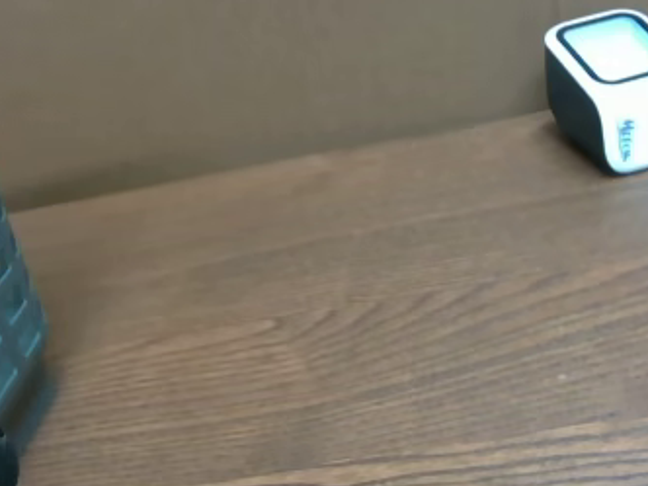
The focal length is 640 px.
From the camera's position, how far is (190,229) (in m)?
0.547

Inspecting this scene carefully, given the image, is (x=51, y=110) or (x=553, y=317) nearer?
(x=553, y=317)

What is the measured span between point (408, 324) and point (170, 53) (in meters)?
0.372

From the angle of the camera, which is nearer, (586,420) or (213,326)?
(586,420)

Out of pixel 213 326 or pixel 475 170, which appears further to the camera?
pixel 475 170

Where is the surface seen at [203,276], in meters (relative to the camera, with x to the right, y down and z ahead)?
(-0.088, 0.024, 0.476)

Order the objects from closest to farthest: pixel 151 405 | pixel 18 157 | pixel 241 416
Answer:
pixel 241 416 < pixel 151 405 < pixel 18 157

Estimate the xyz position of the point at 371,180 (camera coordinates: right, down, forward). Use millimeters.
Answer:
(42, -54, 551)

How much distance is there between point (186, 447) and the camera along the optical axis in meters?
0.334

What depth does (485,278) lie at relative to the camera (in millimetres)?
398

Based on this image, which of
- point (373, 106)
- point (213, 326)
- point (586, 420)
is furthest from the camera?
point (373, 106)

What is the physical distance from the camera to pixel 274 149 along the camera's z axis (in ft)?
2.108

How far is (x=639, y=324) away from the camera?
0.332 meters

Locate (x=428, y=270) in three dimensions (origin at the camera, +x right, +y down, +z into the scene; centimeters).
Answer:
(7.0, 1.8, 41.8)

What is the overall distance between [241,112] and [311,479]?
41.1cm

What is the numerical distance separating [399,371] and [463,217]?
6.33 inches

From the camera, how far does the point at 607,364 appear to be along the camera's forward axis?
31.4cm

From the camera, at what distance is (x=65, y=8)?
1.920 feet

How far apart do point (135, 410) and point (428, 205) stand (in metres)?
0.256

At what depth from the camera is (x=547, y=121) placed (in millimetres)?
572

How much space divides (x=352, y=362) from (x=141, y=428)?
0.122 metres

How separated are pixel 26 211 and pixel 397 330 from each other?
465mm

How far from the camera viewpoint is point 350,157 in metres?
0.602
